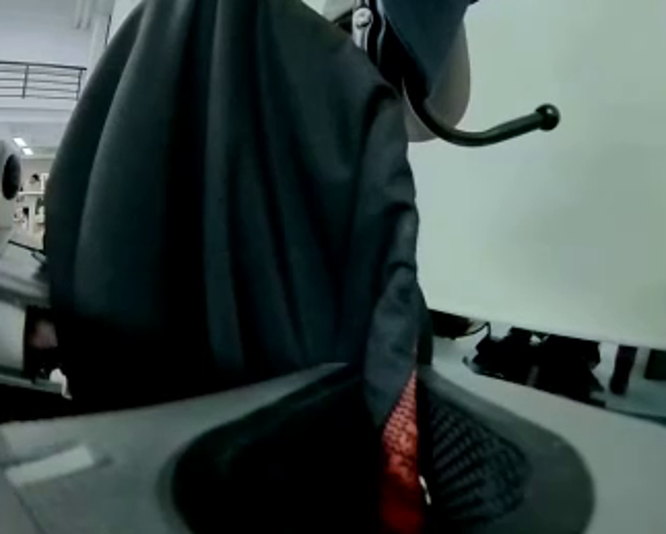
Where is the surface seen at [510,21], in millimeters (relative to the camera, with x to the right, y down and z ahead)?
(291, -410, 367)

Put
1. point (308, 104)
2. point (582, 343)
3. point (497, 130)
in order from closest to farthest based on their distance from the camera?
point (308, 104) → point (497, 130) → point (582, 343)

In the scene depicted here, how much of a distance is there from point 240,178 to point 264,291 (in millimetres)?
46

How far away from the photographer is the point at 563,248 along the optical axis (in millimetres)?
408

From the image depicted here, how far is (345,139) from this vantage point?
118mm

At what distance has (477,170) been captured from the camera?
1.575ft

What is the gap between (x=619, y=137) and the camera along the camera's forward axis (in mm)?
308

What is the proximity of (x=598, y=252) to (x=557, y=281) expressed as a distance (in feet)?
0.267

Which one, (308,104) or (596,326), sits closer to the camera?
(308,104)

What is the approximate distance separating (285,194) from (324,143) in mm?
26

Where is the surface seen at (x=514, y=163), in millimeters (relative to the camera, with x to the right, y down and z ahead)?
(295, -163, 432)

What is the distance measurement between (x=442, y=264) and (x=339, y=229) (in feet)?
1.615

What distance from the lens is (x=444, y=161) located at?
52.1cm

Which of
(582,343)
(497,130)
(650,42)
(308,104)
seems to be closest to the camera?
(308,104)

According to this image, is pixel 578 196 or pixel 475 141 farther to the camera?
pixel 578 196

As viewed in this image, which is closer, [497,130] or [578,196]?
[497,130]

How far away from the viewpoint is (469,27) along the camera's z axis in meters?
0.420

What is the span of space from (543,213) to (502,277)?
0.132 metres

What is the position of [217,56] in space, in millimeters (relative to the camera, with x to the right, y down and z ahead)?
(-51, -85, 110)

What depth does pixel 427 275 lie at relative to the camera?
59.6cm

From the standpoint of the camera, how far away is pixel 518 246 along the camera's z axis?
0.460 metres

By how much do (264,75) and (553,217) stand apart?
1.568 ft

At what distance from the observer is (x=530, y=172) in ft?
1.369
